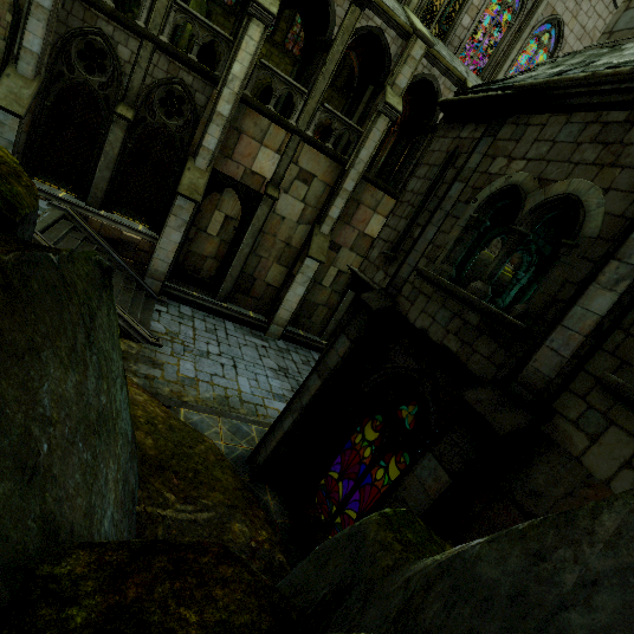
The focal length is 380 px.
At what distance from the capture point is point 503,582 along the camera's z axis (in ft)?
5.00

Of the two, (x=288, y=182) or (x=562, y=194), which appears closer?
(x=562, y=194)

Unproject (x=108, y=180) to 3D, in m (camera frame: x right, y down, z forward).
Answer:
(-8.04, -5.23, 14.28)

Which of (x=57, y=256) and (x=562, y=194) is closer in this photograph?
(x=57, y=256)

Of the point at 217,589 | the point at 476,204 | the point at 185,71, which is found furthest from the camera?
the point at 185,71

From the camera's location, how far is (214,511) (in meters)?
7.05

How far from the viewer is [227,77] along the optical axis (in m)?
14.1

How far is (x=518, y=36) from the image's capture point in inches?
790

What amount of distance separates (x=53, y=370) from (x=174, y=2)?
52.5 ft

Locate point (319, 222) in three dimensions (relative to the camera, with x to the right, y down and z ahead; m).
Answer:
(0.08, -4.31, 17.60)

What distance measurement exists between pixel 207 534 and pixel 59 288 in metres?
5.53

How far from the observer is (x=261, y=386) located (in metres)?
13.8

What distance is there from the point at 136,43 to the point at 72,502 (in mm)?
15839

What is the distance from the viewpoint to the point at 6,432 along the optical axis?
6.14 feet

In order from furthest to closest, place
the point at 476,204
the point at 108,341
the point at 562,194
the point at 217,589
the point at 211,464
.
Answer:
the point at 211,464 > the point at 476,204 > the point at 562,194 > the point at 108,341 > the point at 217,589

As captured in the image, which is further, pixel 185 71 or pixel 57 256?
pixel 185 71

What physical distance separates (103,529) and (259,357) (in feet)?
41.6

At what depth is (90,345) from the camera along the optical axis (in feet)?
10.8

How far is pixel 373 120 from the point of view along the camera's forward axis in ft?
54.0

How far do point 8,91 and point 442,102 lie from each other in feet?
43.5

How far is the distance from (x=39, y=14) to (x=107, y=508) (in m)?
15.5

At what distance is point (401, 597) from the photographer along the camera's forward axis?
1.89m

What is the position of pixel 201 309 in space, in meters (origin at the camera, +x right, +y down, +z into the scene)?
(-5.32, -0.34, 17.06)
